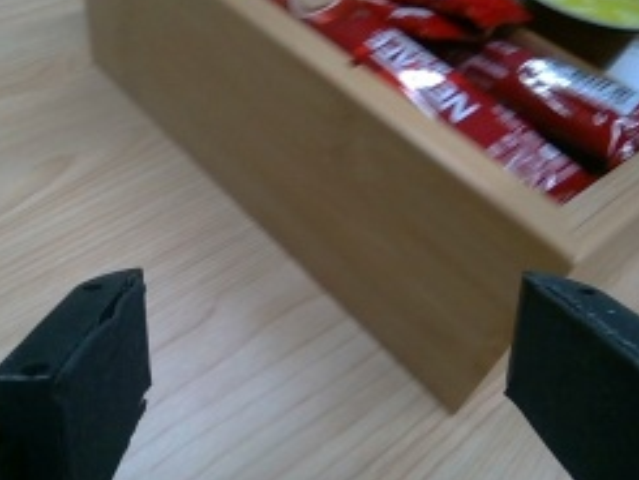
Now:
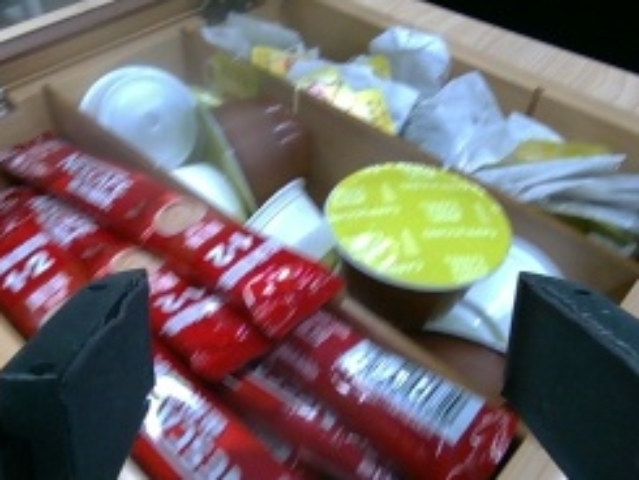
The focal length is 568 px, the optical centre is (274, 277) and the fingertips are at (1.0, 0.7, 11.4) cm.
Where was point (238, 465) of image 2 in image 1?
[465, 93]
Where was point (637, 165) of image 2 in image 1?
out of view
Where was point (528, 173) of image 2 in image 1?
out of view
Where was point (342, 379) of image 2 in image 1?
[529, 76]
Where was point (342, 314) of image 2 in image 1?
[527, 40]
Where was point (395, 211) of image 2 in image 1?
out of view
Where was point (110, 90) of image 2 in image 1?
out of view
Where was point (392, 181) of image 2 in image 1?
out of view
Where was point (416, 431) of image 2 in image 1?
[593, 106]
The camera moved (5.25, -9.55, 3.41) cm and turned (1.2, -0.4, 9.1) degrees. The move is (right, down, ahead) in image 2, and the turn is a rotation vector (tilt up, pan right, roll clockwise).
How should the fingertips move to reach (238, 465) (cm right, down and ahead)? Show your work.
Same point in image 1: (465, 93)
Lens distortion: small
Corrected for the turn = (465, 93) rotated by (-1.2, 0.4, -9.1) degrees = (438, 78)
Parallax in y = 78 - 465 = -387 px
Pixels from centre = 78 - 277 = -199 px
Depth = (focal length · move down - pixels from centre · move ahead) / parallax = (568 · (-9.55) - (-199) · 3.41) / (-387) = (-5424.4 - (-678.59)) / (-387) = -4745.81 / (-387) = 12.3 cm
Right of the camera = (x - centre x) · depth / focal length = (238 - 274) · 12.3 / 568 = -0.8 cm
Down from the camera = (y - centre y) · depth / focal length = (465 - 277) · 12.3 / 568 = 4.1 cm
From the fingertips = (right, down, depth) - fingertips = (-0.8, 4.1, 12.3) - (1.0, 0.7, 11.4) = (-1.8, 3.4, 0.9) cm
Between the fingers? no
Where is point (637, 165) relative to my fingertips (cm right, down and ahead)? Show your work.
Same point in image 1: out of view, so can't triangulate
Depth ≈ 21.0 cm
Right of the camera ≈ 13.6 cm
Down from the camera ≈ -4.2 cm
From the fingertips = (right, down, depth) - fingertips = (13.6, -4.2, 21.0) - (1.0, 0.7, 11.4) = (12.6, -4.9, 9.6) cm
Between the fingers? no
